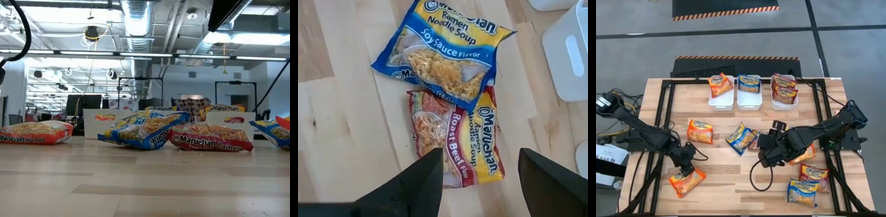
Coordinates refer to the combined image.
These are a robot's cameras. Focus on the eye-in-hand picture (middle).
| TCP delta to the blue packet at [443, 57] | Left 3 cm, up 3 cm, forward 18 cm |
